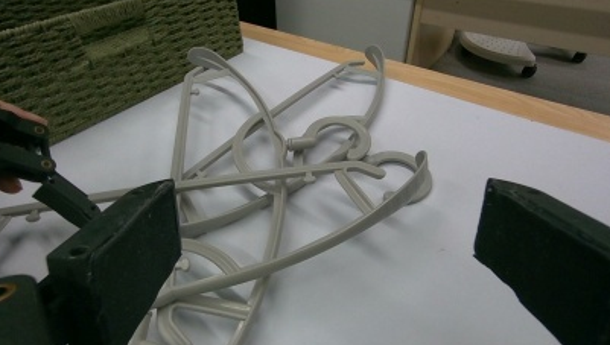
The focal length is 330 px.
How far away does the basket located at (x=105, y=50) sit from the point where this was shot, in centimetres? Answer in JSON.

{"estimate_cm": 37.8}

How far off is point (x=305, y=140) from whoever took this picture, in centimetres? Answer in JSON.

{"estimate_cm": 32.6}

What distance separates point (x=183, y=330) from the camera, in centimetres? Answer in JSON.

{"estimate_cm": 21.7}

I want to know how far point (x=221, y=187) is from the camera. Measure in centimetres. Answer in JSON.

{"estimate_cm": 31.1}

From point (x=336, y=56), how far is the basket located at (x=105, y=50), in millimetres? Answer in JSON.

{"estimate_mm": 324}

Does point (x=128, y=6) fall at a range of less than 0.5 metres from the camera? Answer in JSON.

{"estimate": true}

